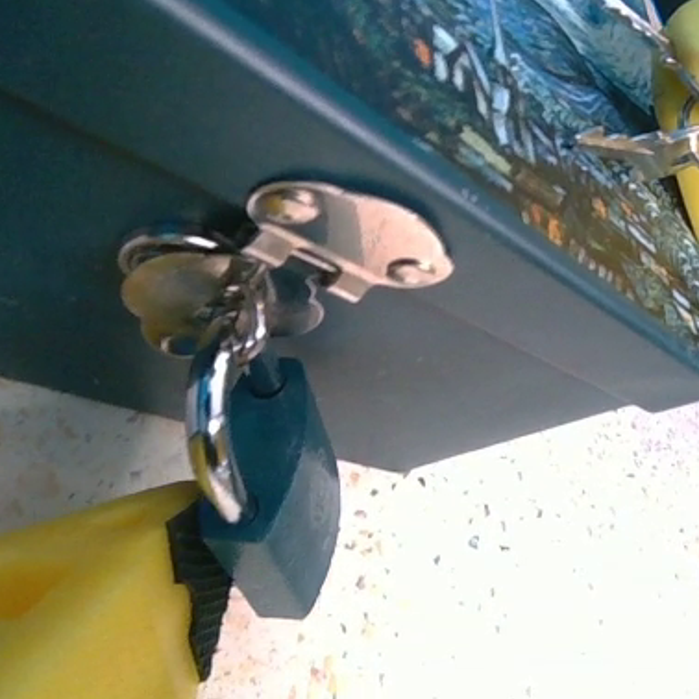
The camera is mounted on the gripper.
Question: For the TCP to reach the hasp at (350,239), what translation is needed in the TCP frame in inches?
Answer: 0.4in left, 1.7in up, 0.3in back

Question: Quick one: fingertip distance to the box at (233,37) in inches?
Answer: about 2.7in

